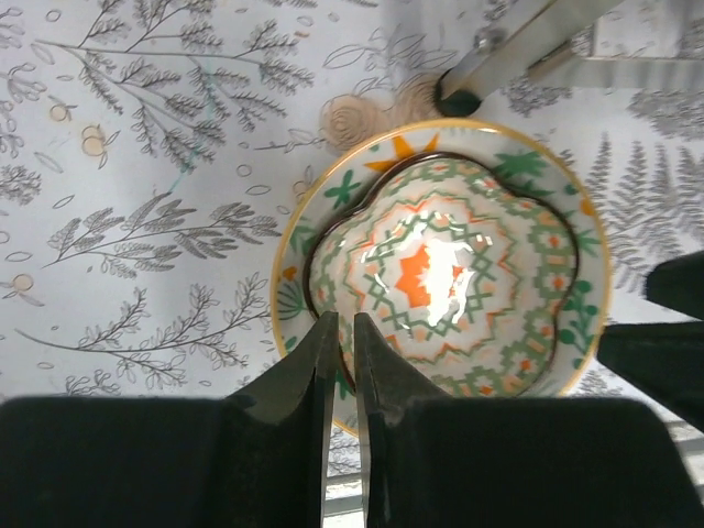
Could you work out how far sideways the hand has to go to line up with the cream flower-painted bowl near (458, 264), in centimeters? Best guess: 4.9 cm right.
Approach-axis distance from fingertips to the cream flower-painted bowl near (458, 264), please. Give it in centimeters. Around 3.9 cm to go.
